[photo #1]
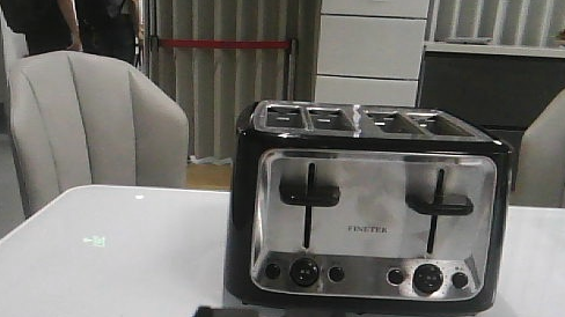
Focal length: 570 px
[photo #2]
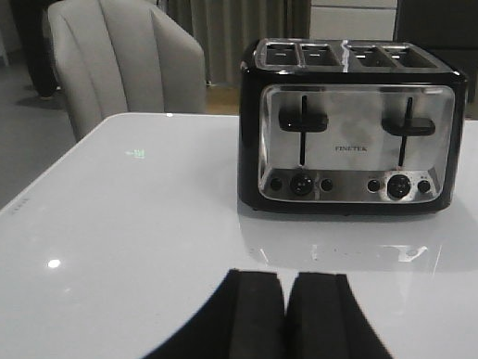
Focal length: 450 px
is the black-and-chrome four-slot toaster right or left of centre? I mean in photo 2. right
